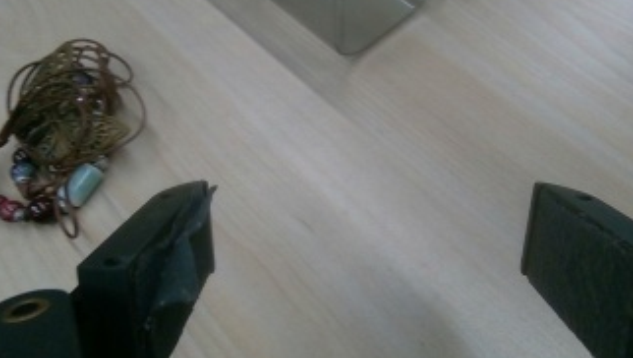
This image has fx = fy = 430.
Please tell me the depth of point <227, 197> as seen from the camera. 15.8 cm
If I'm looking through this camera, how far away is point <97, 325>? 6.4 cm
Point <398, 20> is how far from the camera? 19.2 cm
